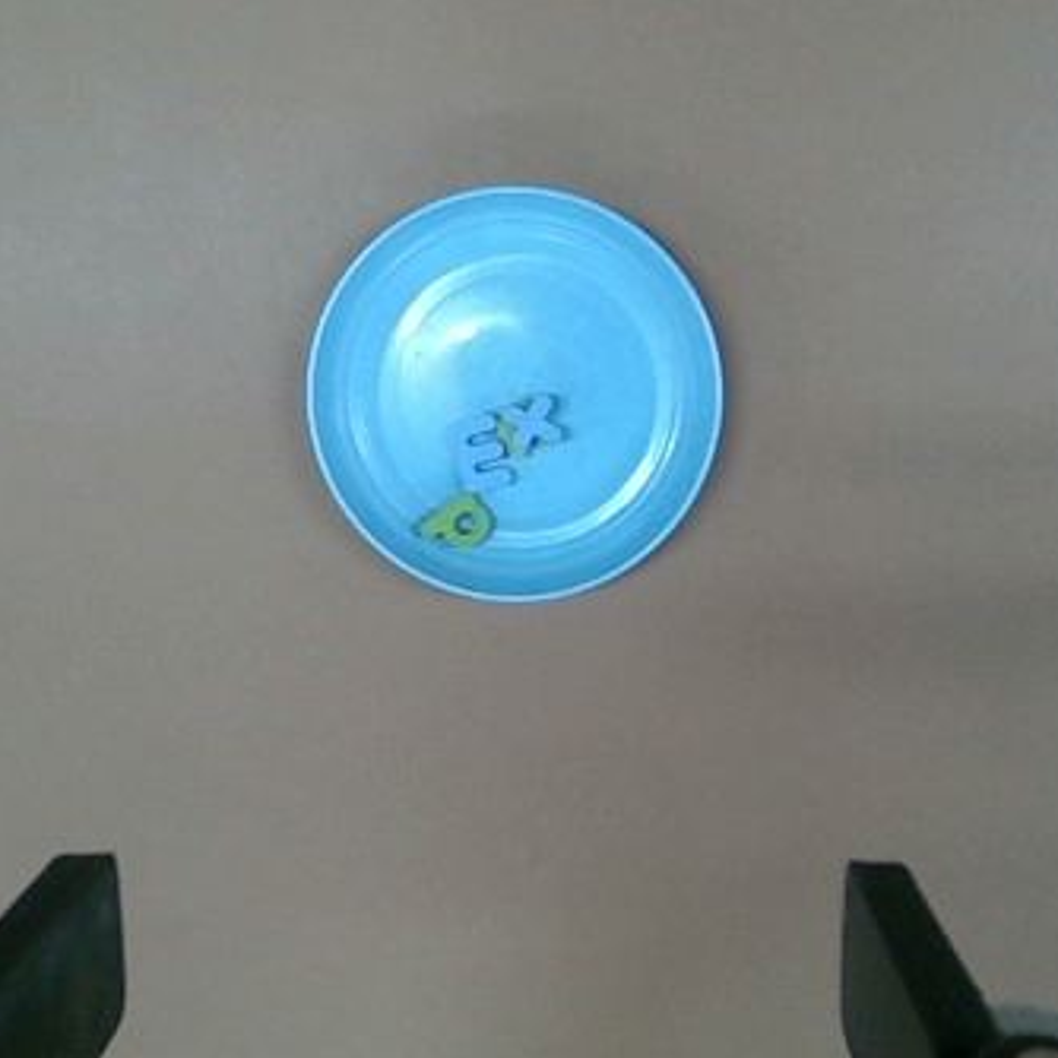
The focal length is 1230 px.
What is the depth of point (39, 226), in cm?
61.0
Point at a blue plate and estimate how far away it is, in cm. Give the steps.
Position in the image: (489, 299)
Edges: (305, 394), (723, 394)
Apparent size = 723 - 305 = 418 px
Real size ~ 20.3 cm
Depth = focal length * real size / apparent size = 1230 * 20.3 / 418 = 59.7 cm
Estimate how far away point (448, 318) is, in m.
0.607
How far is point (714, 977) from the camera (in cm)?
64.7
